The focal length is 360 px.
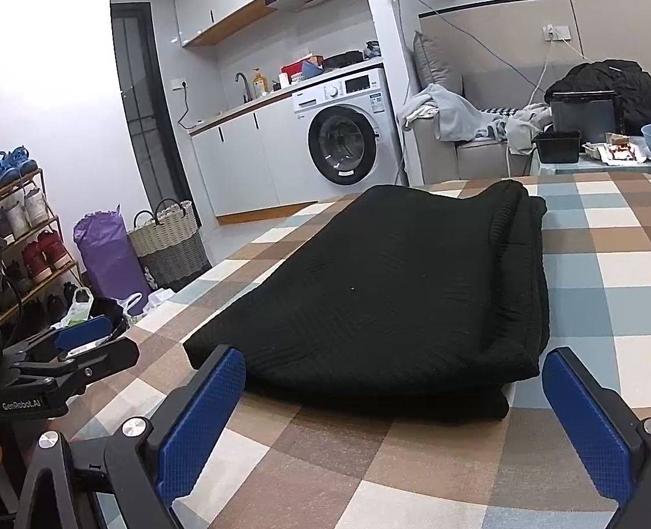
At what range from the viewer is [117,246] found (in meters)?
1.56

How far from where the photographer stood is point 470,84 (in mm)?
2189

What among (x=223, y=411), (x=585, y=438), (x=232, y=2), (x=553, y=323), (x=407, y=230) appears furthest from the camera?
(x=232, y=2)

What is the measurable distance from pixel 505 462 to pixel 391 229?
0.31 metres

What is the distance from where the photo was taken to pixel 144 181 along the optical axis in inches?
111.71

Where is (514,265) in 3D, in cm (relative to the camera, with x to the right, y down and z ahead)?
(14.8, 0.1, 25.4)

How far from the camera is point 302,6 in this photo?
257.9 centimetres

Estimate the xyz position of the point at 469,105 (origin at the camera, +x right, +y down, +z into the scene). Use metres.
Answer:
(0.762, -0.878, 1.700)

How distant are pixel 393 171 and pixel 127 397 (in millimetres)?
2117

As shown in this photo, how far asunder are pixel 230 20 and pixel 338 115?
1716mm

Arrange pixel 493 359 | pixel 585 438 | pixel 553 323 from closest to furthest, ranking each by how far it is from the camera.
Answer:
pixel 585 438
pixel 493 359
pixel 553 323

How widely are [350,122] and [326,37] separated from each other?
122.7 centimetres

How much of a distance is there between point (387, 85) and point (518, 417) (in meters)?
2.20

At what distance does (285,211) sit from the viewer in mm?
2894

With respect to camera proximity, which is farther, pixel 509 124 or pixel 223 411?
pixel 509 124

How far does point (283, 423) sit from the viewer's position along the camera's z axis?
0.740 ft

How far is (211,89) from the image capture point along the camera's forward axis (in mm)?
3283

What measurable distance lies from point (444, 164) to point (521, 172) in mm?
420

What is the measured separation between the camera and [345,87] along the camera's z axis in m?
2.08

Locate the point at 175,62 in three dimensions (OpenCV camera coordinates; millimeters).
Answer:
(-1575, -1927, 2897)

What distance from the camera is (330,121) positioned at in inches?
87.02

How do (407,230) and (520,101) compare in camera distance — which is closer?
(407,230)

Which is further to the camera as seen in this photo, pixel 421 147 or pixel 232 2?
pixel 232 2
